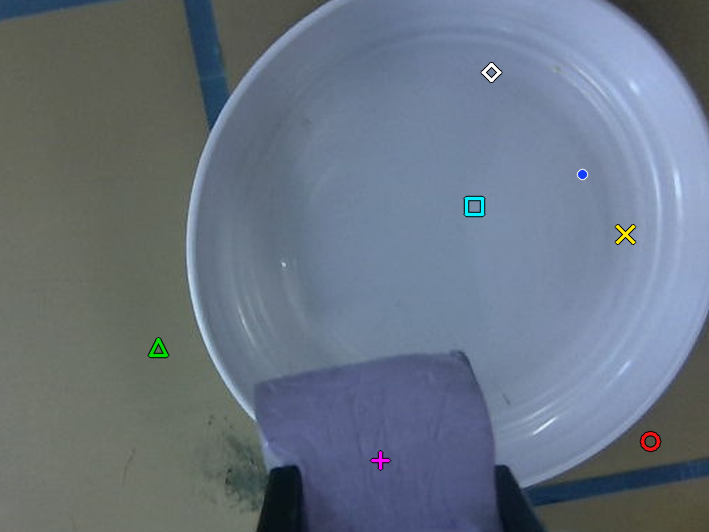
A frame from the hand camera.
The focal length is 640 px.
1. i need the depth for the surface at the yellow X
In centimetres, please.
25.7 centimetres
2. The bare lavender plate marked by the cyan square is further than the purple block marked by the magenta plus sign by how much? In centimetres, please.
11.8 centimetres
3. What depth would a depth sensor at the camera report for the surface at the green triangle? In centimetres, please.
26.3 centimetres
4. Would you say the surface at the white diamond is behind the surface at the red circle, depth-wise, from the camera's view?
nope
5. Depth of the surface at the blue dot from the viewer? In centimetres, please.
25.4 centimetres
